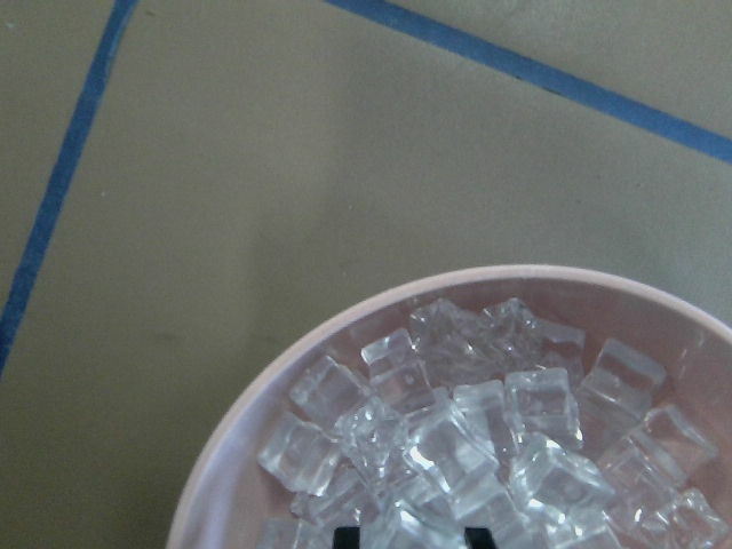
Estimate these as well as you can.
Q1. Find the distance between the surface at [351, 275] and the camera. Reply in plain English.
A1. About 0.242 metres from the camera.

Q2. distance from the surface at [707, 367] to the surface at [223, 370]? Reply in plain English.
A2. roughly 0.190 metres

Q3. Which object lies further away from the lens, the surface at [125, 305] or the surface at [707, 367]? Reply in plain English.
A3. The surface at [125, 305] is more distant.

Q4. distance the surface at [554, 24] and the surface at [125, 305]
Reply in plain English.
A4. It's about 0.232 metres.

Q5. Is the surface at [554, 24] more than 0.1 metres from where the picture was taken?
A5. yes

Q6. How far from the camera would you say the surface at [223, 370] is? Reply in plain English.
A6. 0.244 metres or so.

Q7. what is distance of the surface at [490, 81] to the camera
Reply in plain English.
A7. The camera is 0.237 metres from the surface at [490, 81].

